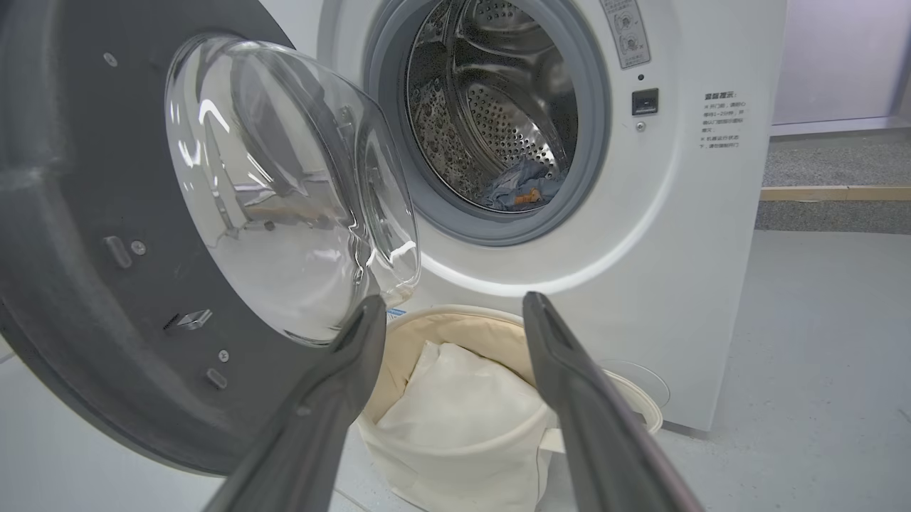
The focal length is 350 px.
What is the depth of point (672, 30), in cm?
28.1
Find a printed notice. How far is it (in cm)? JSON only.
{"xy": [726, 111], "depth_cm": 28.5}
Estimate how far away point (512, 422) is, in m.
0.52
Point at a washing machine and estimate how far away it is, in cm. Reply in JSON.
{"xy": [555, 119], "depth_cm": 74.9}
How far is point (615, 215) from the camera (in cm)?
40.4
